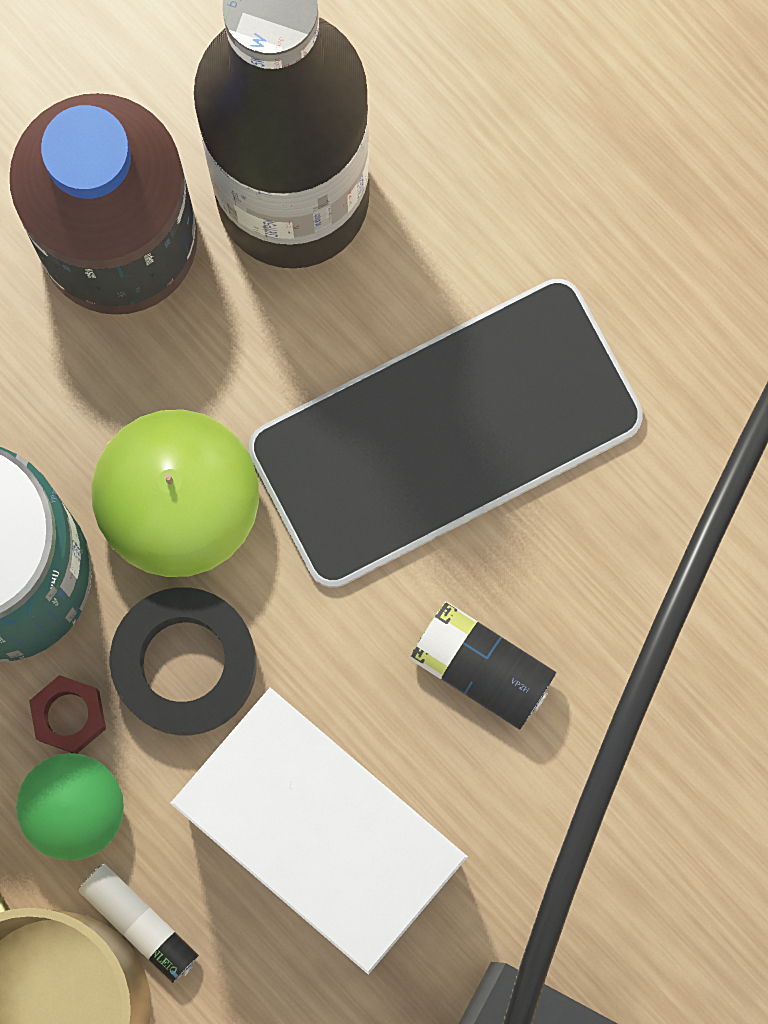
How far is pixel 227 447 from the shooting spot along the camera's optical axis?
3.584 feet

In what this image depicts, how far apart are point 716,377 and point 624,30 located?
14.3 cm

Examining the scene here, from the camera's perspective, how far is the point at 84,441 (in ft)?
3.74

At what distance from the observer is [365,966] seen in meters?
1.02

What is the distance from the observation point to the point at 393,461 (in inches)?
44.55

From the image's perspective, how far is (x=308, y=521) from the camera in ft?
3.70

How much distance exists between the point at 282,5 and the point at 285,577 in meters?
0.28

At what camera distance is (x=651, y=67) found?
1163 mm

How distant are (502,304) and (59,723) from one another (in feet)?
0.77

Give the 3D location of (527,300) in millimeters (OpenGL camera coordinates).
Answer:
(55, 82, -1141)

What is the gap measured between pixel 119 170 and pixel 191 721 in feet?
0.70

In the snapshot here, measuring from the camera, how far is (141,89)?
1162 mm

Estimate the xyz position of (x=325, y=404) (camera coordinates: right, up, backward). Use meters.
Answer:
(-0.022, 0.041, -1.135)

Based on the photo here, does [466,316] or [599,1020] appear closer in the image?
[599,1020]

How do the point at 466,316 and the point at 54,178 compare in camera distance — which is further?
the point at 466,316

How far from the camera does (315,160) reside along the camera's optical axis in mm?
1011

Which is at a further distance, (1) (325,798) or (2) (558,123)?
(2) (558,123)
